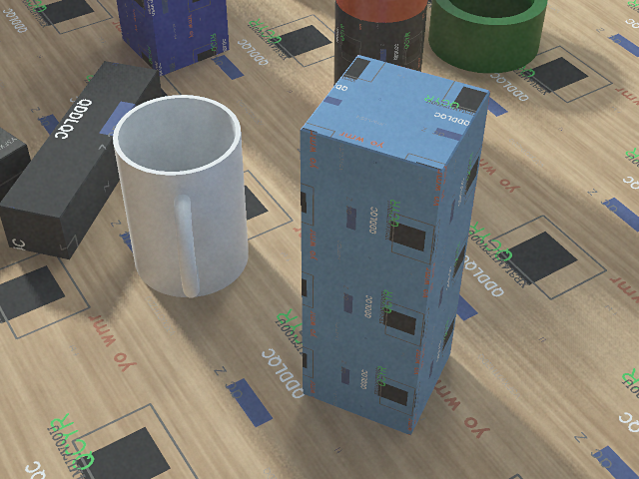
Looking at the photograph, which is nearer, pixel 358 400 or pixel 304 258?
pixel 304 258

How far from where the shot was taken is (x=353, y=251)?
0.517 m

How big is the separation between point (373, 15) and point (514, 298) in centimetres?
22.5

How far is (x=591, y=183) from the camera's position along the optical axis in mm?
764

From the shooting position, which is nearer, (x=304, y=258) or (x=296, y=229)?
(x=304, y=258)

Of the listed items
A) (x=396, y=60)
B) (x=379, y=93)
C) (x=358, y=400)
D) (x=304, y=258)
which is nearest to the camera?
(x=379, y=93)

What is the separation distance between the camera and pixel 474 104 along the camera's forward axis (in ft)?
1.610

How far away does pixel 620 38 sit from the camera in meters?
0.902

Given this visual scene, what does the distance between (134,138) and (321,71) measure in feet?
0.828

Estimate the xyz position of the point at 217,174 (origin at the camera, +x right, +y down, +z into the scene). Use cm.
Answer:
(-6.2, -4.0, 61.6)

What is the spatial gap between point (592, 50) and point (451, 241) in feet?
1.415

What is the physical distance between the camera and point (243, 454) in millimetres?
592

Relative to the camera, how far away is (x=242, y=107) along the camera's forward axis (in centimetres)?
82.8

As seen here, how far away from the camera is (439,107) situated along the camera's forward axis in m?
0.489

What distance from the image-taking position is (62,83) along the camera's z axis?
0.850 meters

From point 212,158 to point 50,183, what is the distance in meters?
0.115

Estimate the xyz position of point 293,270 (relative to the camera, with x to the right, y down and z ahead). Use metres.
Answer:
(-0.018, 0.022, 0.697)

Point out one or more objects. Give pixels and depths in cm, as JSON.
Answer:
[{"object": "mug", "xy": [184, 194], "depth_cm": 61.4}]
